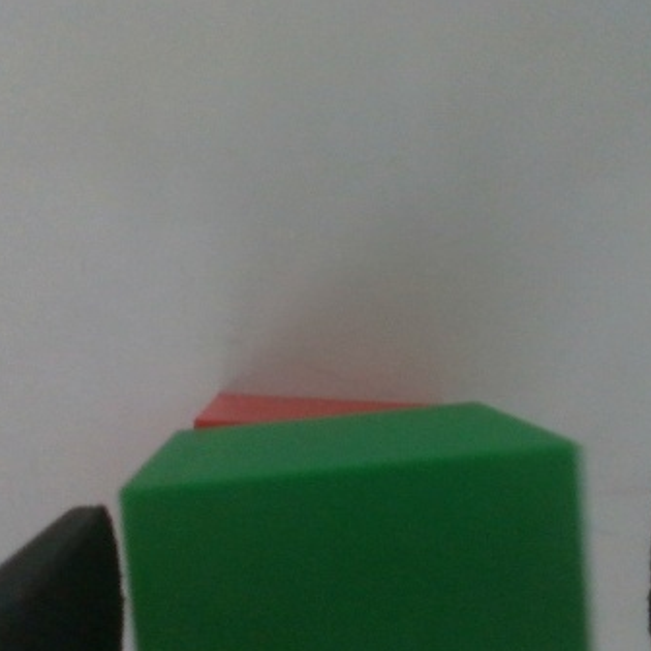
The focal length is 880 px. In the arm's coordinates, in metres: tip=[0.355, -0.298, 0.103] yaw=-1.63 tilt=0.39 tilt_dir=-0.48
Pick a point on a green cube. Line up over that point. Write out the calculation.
Green cube: pixel (357, 557)
Where the gripper would land: (394, 570)
Gap right in the image: about -0.007 m
Gap up in the image: about 0.005 m
Image right, in the arm's axes = (cos(yaw), sin(yaw)) = (cos(-1.63), sin(-1.63)) = (-0.059, -0.998)
Image up, in the arm's axes = (-sin(yaw), cos(yaw)) = (0.998, -0.059)
Move = gap right * image right + gap up * image up = -0.007 * (-0.059, -0.998) + 0.005 * (0.998, -0.059) = (0.005, 0.007) m
New position = tip + move = (0.355, -0.298) + (0.005, 0.007) = (0.360, -0.291) m
Length of the move = sqrt(0.005^2 + 0.007^2) = 0.009 m
Lined up to begin with (within 0.02 m)? 0.009 < 0.02, so yes
